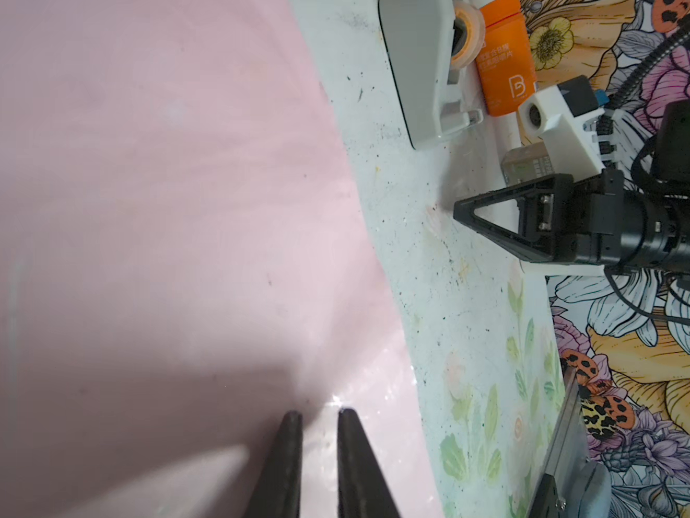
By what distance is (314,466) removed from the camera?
18.0 centimetres

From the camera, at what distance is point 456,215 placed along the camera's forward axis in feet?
1.022

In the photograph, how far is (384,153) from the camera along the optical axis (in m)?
0.262

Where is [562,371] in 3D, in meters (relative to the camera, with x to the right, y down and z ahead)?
(0.360, 0.172, 0.627)

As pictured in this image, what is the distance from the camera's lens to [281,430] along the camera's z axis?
3.34 inches

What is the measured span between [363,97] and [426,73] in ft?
0.183

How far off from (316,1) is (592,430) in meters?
0.761

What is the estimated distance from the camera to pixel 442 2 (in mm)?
242

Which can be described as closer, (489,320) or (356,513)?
(356,513)

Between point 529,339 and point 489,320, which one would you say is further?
point 529,339

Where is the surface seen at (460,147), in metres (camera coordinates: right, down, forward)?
(0.118, -0.108, 0.364)

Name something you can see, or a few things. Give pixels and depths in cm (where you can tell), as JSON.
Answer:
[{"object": "orange bottle", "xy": [507, 55], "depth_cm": 37.2}, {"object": "thin pale pink paper sheet", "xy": [104, 203]}, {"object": "small grey tape dispenser", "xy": [419, 67], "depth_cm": 26.3}]

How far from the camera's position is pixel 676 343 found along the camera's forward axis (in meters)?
0.547

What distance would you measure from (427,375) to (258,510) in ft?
0.800

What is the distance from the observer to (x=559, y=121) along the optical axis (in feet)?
0.984

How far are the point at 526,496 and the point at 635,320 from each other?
315 millimetres

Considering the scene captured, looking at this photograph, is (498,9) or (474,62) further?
(474,62)

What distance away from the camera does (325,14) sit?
0.220m
